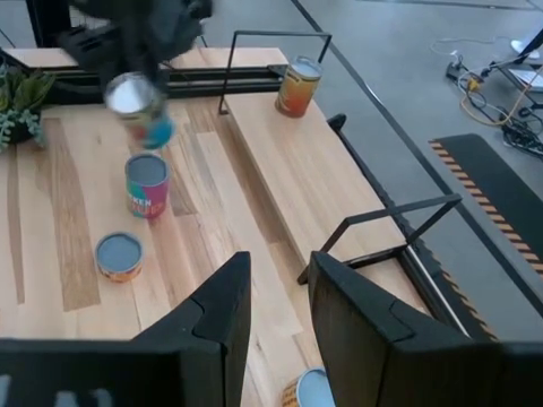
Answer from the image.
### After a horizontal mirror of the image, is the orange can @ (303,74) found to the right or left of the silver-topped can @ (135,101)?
left

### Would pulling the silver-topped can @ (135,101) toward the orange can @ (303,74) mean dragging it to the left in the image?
no

